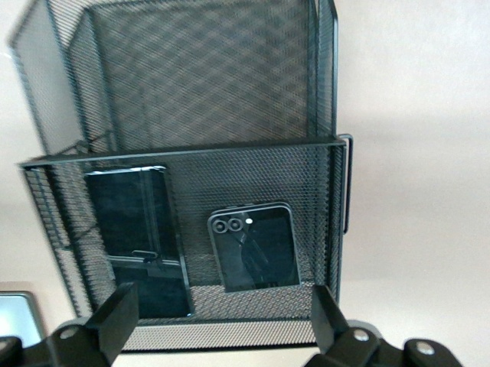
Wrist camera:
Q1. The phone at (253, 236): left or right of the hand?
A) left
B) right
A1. B

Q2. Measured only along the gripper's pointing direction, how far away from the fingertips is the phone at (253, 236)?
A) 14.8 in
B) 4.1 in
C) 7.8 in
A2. B

